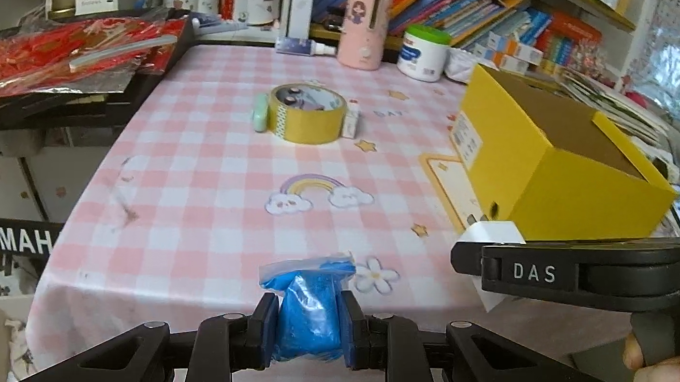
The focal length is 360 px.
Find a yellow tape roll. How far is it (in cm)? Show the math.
Position in the image: (307, 111)
Endpoints: (268, 111), (345, 116)
Size in the image = √((345 − 268)² + (116 − 111)²) = 77 px
Actual size ≈ 8.8 cm
Distance from the camera = focal length × actual size / size in the image = 360 × 8.8 / 77 = 41.1 cm
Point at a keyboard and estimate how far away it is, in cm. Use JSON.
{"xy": [96, 109], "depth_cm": 43.3}
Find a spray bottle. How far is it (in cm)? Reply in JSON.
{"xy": [304, 46], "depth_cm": 64.7}
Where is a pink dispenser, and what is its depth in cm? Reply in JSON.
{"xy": [363, 24], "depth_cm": 58.5}
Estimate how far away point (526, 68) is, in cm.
78.9
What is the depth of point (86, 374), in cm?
6.2
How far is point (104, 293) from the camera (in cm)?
23.4
